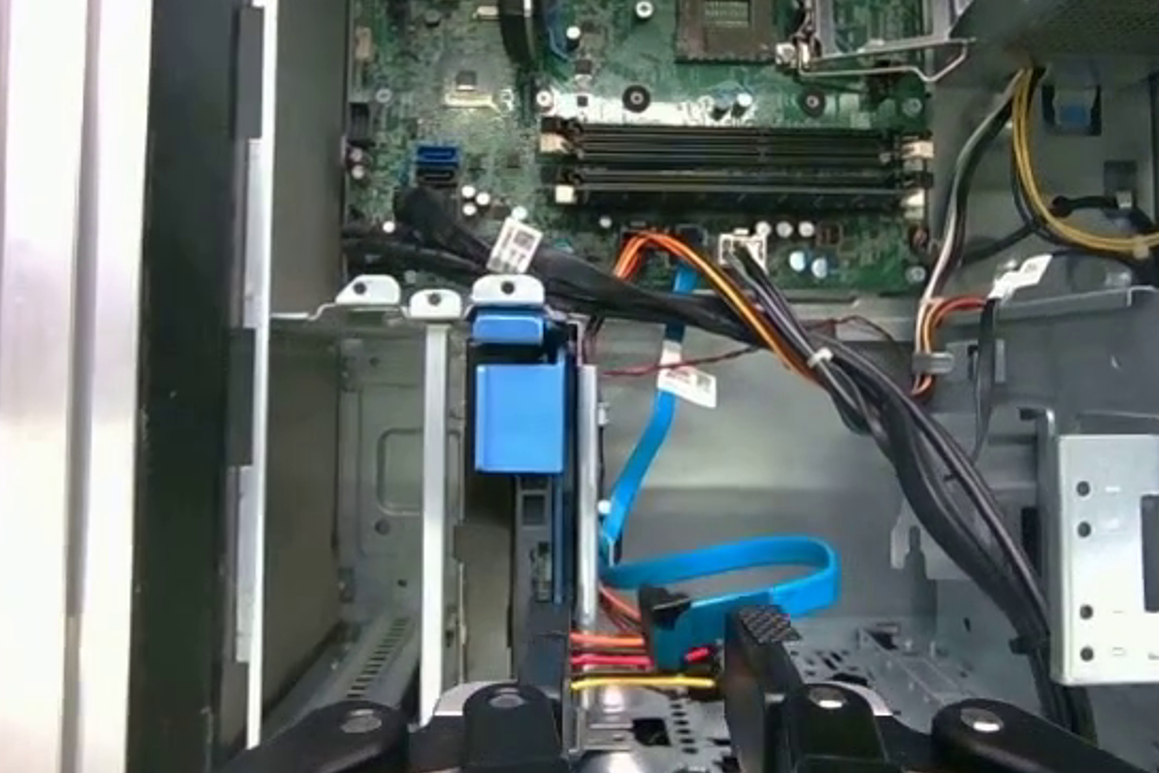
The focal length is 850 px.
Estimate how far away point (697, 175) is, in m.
0.343
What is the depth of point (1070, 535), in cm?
20.6
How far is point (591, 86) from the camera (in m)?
0.355
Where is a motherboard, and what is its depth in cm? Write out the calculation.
Location: (642, 9)
Edges: (355, 31), (928, 46)
Size in the image = sqrt((928 - 355)**2 + (46 - 31)**2) = 573 px
Physical size ~ 23.4 cm
Distance = focal length * physical size / size in the image = 850 * 23.4 / 573 = 34.7 cm
